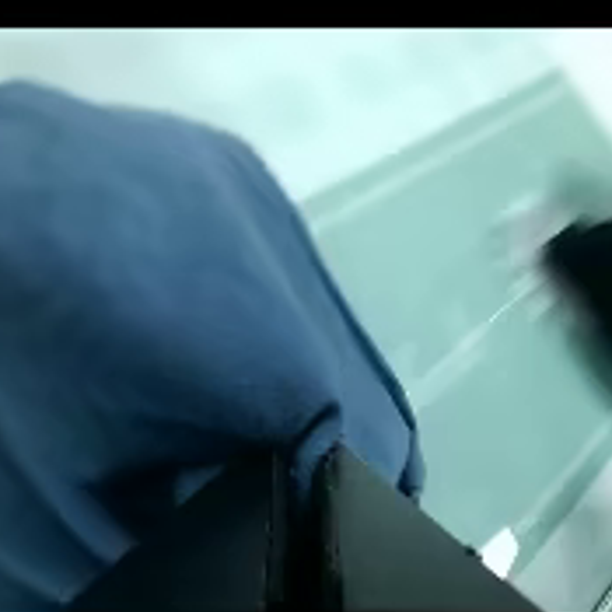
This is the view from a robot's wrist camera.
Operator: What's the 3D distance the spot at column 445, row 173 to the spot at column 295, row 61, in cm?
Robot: 12.4 centimetres.
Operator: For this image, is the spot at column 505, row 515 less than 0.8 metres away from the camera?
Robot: Yes.
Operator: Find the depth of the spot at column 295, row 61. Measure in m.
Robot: 0.531 metres.
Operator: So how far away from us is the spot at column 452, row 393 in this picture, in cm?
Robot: 50.0 centimetres.
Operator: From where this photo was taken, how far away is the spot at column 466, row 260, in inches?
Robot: 21.5 inches.
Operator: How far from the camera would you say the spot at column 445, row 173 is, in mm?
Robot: 565 millimetres.
